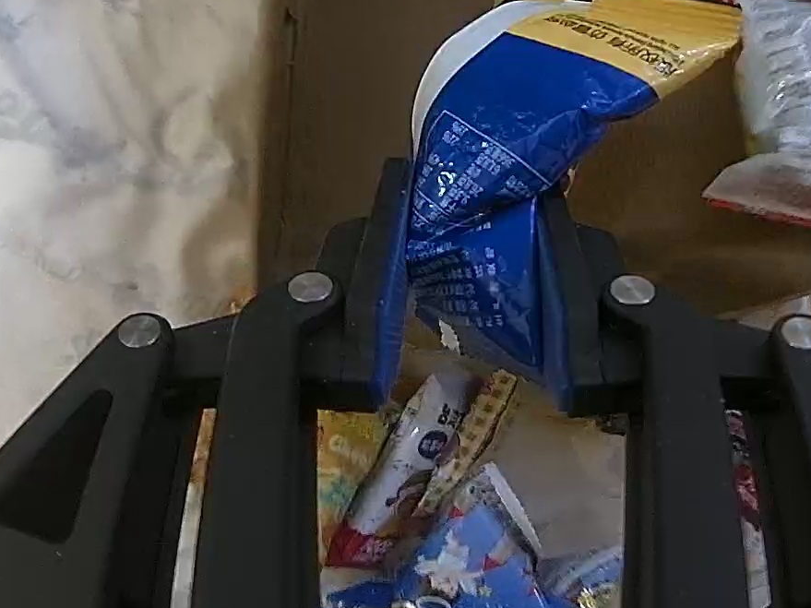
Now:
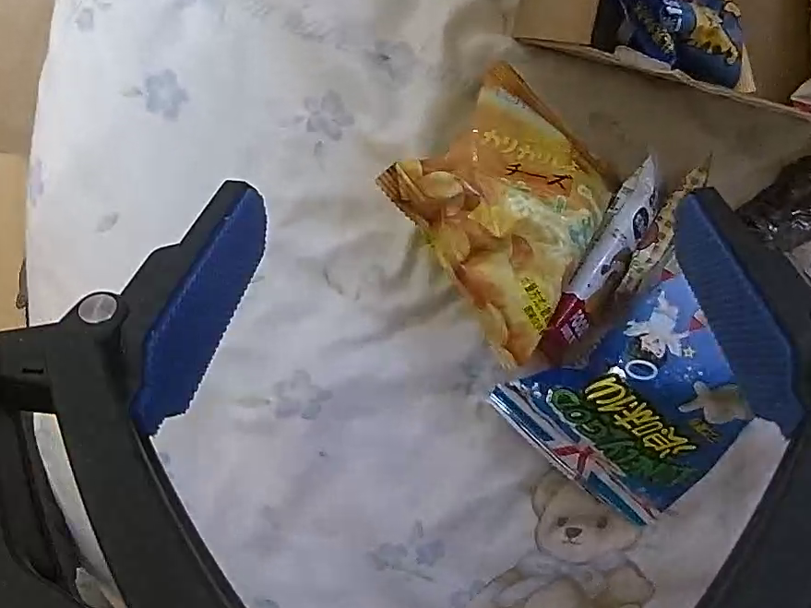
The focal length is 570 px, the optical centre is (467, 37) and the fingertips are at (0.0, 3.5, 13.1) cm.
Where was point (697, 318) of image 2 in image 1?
[491, 557]
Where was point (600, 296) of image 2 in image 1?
[390, 526]
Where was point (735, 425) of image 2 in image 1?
out of view
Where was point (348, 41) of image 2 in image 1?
[92, 277]
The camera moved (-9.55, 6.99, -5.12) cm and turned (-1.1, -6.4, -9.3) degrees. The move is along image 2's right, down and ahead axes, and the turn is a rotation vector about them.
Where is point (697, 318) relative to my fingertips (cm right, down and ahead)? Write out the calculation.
Match in image 1: (491, 557)
Lens distortion: too large to triangulate
Estimated depth ≈ 19.2 cm
Right of the camera ≈ 9.0 cm
Down from the camera ≈ 11.1 cm
From the fingertips = (right, down, depth) - fingertips = (9.0, 11.1, 19.2) - (0.0, 3.5, 13.1) = (9.0, 7.6, 6.1) cm
Between the fingers? no
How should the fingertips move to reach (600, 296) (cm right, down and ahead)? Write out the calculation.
Match in image 1: (390, 526)
Lens distortion: too large to triangulate
Estimated depth ≈ 21.9 cm
Right of the camera ≈ 5.6 cm
Down from the camera ≈ 11.0 cm
From the fingertips = (right, down, depth) - fingertips = (5.6, 11.0, 21.9) - (0.0, 3.5, 13.1) = (5.6, 7.5, 8.8) cm
Between the fingers? no
